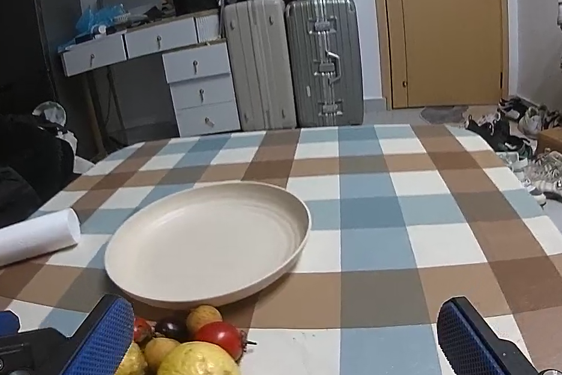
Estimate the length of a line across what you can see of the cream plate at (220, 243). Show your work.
Real span: about 20.0 cm
Edge pixels: (108, 275), (310, 216)
Span in the image = sqrt((310 - 108)^2 + (275 - 216)^2) = 210 px
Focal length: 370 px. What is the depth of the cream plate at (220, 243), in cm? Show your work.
Distance from the camera = focal length * real span / span in the image = 370 * 20.0 / 210 = 35.2 cm
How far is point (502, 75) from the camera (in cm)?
264.9
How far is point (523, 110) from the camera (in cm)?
222.7
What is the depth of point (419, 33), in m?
2.517
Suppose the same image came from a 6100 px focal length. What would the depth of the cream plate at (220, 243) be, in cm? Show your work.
Distance from the camera = focal length * real span / span in the image = 6100 * 20.0 / 210 = 581.0 cm
